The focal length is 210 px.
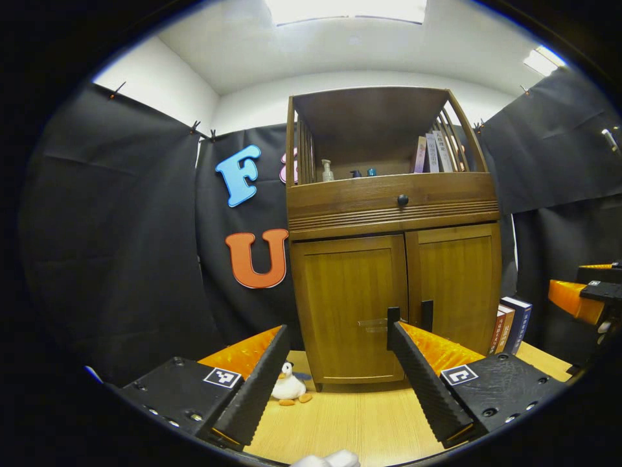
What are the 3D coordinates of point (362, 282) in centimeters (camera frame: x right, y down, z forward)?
(11.6, 12.9, 45.3)

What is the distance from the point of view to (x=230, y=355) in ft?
0.323

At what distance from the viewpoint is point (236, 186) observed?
39.83 inches

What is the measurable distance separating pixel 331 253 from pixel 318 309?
0.520ft

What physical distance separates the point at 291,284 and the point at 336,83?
5.434 feet

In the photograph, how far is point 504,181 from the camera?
2.662ft

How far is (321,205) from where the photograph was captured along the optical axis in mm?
490

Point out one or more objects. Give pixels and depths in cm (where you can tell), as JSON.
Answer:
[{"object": "brown wooden double-door shoe cabinet", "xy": [392, 260], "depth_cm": 44.1}, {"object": "light wood floor", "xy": [352, 421]}]

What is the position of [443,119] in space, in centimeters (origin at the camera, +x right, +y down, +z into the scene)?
(47.5, -50.3, 54.9)

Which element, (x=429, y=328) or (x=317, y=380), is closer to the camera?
(x=429, y=328)

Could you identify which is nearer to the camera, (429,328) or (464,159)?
(429,328)

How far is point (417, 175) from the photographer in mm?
439

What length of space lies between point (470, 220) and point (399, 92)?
1.712 ft

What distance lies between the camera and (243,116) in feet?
4.231

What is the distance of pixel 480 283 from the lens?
384 millimetres

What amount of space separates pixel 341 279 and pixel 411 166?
627mm

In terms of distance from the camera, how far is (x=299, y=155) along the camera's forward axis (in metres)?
0.622

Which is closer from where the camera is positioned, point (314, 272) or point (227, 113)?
point (314, 272)
